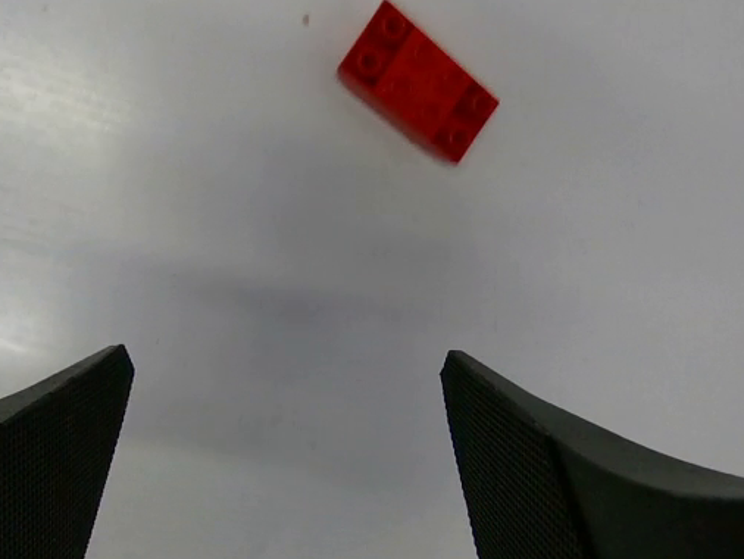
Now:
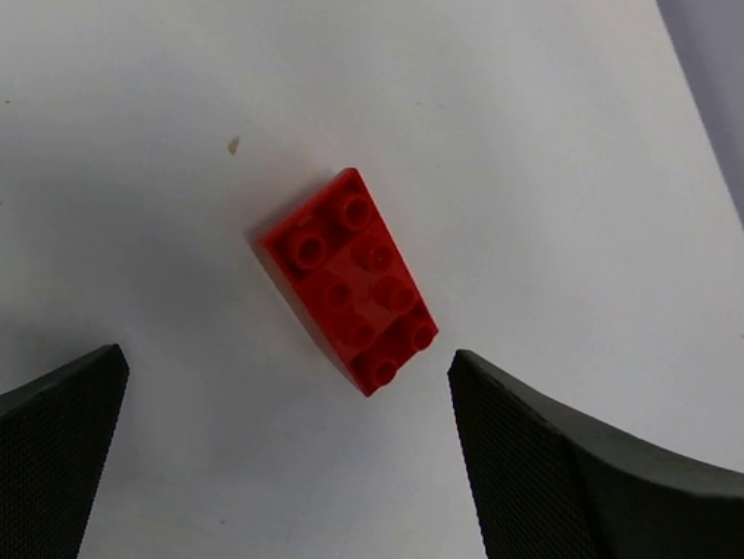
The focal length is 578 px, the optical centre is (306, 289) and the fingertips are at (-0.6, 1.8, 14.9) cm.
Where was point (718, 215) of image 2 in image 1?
out of view
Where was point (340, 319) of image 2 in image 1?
[412, 107]
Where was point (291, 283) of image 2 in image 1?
[368, 91]
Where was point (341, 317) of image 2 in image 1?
[412, 104]
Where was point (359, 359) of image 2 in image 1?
[438, 135]
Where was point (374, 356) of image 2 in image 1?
[448, 128]
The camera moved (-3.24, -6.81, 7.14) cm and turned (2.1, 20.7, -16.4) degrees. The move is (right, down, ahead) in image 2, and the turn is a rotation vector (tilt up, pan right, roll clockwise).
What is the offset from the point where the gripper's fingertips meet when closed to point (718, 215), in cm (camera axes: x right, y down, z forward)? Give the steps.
Same point in image 1: out of view, so can't triangulate
Estimated depth ≈ 27.3 cm
Right of the camera ≈ 19.8 cm
Down from the camera ≈ -3.5 cm
From the fingertips = (right, down, depth) - fingertips = (19.8, -3.5, 27.3) - (-0.6, 1.8, 14.9) = (20.4, -5.3, 12.4) cm
Would the fingertips close on that exact spot? no
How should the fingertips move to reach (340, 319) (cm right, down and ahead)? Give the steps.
Same point in image 1: (412, 107)
Lens distortion: small
Without the rotation = (412, 107) rotated by (-2.1, -20.7, 16.4) degrees = (247, 139)
Disparity in y = 139 - 319 = -180 px
Pixels from centre = 139 - 289 = -150 px
Depth = (focal length * move down - pixels from centre * move ahead) / disparity = (578 * (-6.81) - (-150) * 7.14) / (-180) = (-3936.18 - (-1071)) / (-180) = -2865.18 / (-180) = 15.9 cm
Right of the camera = (x - centre x) * depth / focal length = (340 - 306) * 15.9 / 578 = 0.9 cm
Down from the camera = (y - centre y) * depth / focal length = (319 - 289) * 15.9 / 578 = 0.8 cm
From the fingertips = (right, down, depth) - fingertips = (0.9, 0.8, 15.9) - (-0.6, 1.8, 14.9) = (1.5, -1.0, 1.0) cm
Would the fingertips close on that exact spot? maybe
